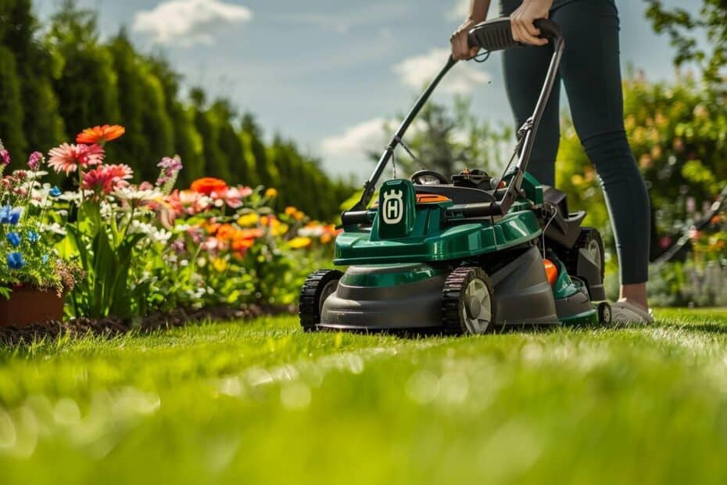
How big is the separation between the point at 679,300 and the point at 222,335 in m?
6.04

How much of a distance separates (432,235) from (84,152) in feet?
6.41

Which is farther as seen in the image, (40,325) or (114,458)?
(40,325)

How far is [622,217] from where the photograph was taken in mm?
3701

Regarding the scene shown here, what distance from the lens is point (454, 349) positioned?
7.21 ft

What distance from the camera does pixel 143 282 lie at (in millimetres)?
4371

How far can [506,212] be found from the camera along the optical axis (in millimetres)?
3039

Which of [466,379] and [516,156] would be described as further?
[516,156]

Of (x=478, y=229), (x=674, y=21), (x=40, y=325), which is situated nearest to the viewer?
(x=478, y=229)

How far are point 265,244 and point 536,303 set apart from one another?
3208 millimetres

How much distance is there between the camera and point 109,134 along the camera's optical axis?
4.13 meters

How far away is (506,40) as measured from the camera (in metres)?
3.63

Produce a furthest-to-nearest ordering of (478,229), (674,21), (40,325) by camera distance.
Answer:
(674,21) → (40,325) → (478,229)

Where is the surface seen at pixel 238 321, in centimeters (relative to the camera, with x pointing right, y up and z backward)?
(-73, -46, -484)

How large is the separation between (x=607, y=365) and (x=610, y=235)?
8708 mm

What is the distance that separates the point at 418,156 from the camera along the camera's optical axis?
13750 millimetres

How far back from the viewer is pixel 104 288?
4.12 metres

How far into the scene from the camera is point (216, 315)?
17.0 ft

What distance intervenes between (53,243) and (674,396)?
3.42 m

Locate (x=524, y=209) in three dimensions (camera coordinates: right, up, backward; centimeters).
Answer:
(66, 14, -340)

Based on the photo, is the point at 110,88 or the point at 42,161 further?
the point at 110,88

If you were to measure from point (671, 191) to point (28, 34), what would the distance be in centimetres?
785

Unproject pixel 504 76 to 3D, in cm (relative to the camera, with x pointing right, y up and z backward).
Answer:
(70, 82, -408)
